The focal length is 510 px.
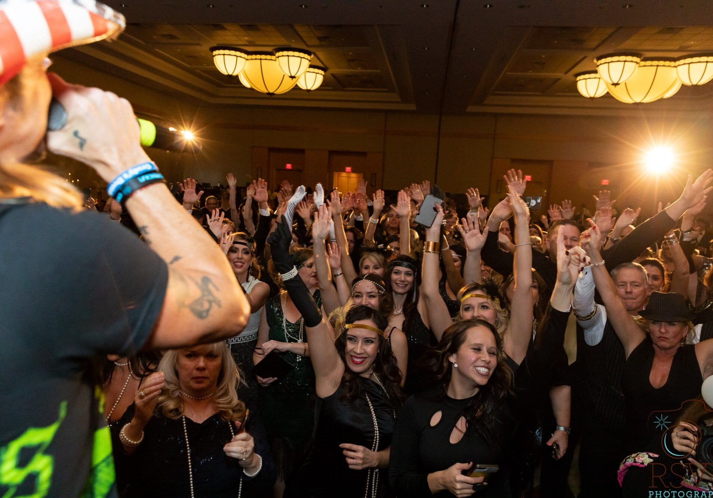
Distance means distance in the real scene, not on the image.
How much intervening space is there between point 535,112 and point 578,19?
26.0ft

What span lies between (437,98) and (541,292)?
9681 mm

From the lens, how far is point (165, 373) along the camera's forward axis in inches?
85.2

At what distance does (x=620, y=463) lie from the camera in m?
2.72

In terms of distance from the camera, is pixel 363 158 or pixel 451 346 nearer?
pixel 451 346

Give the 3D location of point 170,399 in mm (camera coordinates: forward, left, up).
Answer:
(2109, 768, -622)

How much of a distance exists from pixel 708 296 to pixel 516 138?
469 inches

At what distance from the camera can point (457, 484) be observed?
78.1 inches

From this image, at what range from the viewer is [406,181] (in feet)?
51.6

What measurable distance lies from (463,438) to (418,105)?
486 inches

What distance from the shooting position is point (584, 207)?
12.2 m

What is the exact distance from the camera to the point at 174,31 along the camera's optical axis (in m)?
9.23

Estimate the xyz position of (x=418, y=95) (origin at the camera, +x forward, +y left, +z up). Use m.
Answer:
(12.11, -1.48, 3.65)

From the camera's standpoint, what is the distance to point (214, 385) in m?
2.21

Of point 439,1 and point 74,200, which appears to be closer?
point 74,200

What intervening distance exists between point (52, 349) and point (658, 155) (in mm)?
16876

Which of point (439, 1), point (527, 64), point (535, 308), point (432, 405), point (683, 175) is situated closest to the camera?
point (432, 405)

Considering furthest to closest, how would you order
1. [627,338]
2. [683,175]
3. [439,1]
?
[683,175]
[439,1]
[627,338]

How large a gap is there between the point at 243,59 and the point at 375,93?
630cm

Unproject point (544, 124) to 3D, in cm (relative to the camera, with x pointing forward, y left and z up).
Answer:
(1488, -547, 363)

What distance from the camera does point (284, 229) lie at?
257cm

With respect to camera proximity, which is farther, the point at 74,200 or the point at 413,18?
the point at 413,18

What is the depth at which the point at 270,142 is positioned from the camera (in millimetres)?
16016
